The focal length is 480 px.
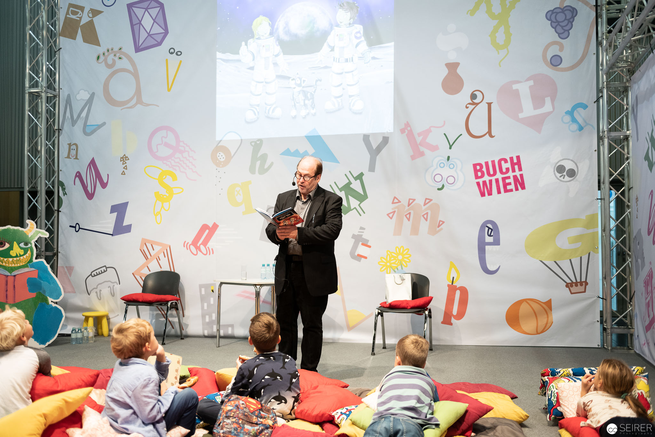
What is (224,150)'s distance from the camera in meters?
5.28

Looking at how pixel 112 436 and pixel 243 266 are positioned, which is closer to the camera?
pixel 112 436

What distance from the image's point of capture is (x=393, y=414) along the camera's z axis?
194cm

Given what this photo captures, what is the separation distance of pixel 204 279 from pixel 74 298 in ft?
5.42

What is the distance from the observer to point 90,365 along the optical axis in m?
4.01

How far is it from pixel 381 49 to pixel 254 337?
362cm

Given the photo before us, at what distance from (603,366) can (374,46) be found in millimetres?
3792

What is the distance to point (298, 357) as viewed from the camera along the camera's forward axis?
420cm

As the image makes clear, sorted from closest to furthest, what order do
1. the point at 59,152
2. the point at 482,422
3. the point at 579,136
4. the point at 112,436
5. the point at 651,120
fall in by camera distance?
the point at 112,436, the point at 482,422, the point at 651,120, the point at 579,136, the point at 59,152

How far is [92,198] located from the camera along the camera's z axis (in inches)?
220

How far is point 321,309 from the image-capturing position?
10.6ft

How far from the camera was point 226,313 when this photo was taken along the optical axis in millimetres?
5215

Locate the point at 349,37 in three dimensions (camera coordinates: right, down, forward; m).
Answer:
(0.22, -1.87, 5.01)

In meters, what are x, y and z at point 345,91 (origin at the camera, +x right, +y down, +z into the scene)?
(0.18, -1.32, 5.03)

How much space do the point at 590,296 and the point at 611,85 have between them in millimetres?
1983

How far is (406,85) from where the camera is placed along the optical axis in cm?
493

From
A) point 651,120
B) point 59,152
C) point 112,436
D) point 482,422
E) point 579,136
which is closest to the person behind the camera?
point 112,436

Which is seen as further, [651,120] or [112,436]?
[651,120]

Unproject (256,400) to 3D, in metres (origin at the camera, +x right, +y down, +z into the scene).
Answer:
(-0.33, 0.83, 2.22)

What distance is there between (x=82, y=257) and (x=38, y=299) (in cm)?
110

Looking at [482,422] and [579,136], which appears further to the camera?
[579,136]

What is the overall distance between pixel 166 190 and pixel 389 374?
402 cm

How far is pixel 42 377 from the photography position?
2.17m
